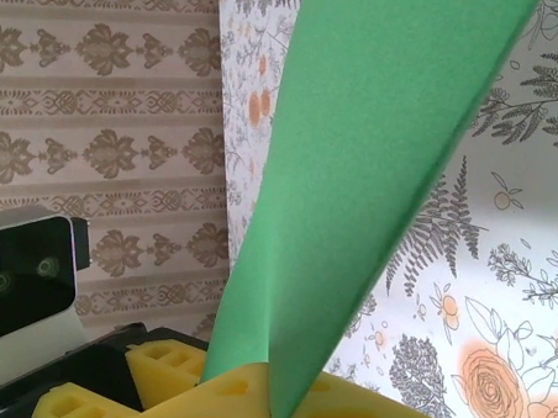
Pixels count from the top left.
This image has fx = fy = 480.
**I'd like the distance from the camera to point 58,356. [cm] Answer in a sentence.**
I'd say 19.3 cm.

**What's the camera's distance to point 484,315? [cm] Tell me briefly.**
Looks like 23.1 cm.

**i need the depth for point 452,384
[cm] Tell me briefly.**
Maybe 25.7 cm.

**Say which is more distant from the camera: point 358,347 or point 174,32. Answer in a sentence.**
I'd go with point 174,32.

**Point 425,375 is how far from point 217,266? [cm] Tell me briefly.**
Around 49.5 cm.

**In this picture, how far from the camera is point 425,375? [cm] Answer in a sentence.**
It's about 27.9 cm away.

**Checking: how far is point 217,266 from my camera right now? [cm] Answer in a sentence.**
The depth is 74.1 cm.

